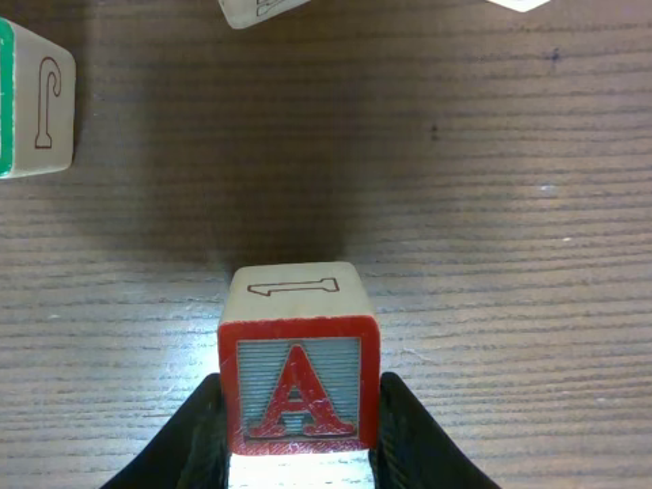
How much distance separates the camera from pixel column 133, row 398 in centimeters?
12.7
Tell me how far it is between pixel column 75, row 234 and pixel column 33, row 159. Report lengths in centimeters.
3.1
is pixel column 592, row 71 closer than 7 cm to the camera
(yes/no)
No.
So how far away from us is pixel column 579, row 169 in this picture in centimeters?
13.4
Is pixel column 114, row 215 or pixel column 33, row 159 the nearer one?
pixel column 33, row 159
